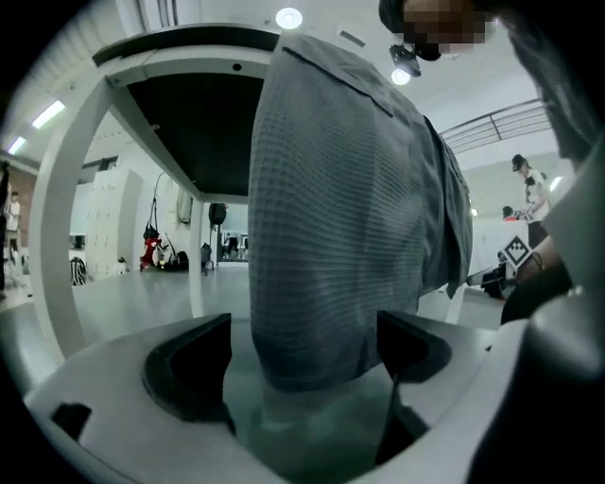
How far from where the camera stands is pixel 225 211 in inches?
77.81

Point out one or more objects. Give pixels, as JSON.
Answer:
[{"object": "hanging cloth", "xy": [350, 208]}]

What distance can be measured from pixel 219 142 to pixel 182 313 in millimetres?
1103

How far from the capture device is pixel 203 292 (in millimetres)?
1165

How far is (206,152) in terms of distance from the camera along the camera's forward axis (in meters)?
0.340

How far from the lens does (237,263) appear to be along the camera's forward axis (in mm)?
2528

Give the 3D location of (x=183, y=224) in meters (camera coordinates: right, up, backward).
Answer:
(-1.997, 0.314, -1.924)

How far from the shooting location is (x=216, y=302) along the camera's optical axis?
3.354 ft

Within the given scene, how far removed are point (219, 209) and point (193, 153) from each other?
181.0cm

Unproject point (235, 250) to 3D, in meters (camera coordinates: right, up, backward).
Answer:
(-1.377, -0.128, -2.662)

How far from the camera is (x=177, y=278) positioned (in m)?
1.411

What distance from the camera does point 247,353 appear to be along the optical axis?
1.694 feet

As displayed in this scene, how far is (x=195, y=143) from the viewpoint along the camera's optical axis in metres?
0.286
